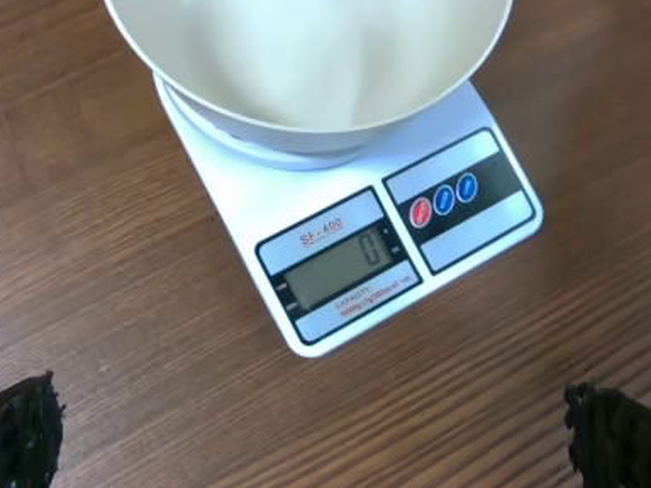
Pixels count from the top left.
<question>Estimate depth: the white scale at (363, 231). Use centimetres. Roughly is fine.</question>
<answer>That's 27 centimeters.</answer>
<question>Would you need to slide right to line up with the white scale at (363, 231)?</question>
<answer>yes</answer>
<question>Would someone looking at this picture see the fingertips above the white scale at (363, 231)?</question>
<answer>No.</answer>
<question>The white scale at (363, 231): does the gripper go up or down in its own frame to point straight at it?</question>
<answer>Move the gripper down.</answer>
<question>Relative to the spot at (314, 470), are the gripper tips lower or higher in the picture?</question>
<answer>In the picture, the gripper tips appear higher than the spot at (314, 470).</answer>
